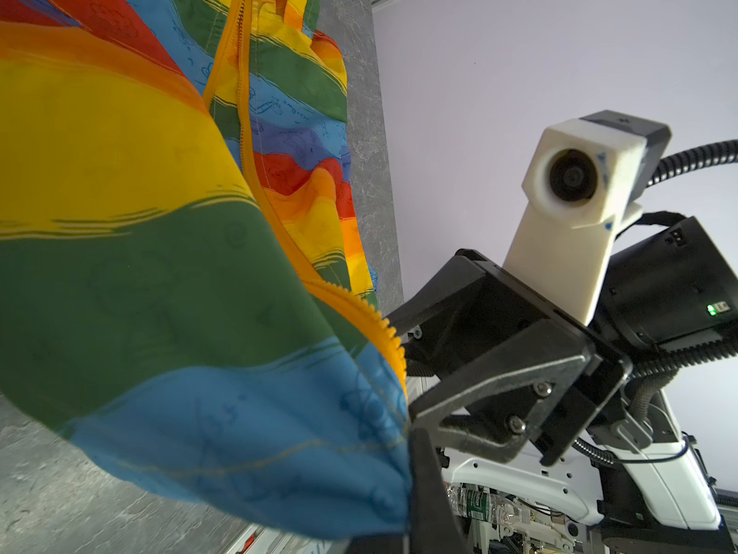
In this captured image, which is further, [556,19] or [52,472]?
[556,19]

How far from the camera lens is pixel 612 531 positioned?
0.325 meters

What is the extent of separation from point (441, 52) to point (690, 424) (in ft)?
2.837

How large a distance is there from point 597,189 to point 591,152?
1.2 centimetres

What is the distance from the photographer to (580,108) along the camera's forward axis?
554 mm

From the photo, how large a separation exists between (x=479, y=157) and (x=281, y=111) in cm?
45.7

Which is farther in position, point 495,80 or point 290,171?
point 495,80

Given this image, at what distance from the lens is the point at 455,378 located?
107mm

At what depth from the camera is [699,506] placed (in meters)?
0.277

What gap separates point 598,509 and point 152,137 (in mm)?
502

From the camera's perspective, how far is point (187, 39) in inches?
10.45

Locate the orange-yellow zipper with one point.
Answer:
(373, 331)

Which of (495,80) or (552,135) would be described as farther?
(495,80)

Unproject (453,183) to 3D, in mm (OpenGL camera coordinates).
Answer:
(192, 195, -677)

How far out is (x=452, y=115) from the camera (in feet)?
2.151

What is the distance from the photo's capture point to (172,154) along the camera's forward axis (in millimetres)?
114

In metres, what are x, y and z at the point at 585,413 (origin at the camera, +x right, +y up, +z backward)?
(0.091, -0.054, -0.123)

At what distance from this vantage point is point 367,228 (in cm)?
58.5
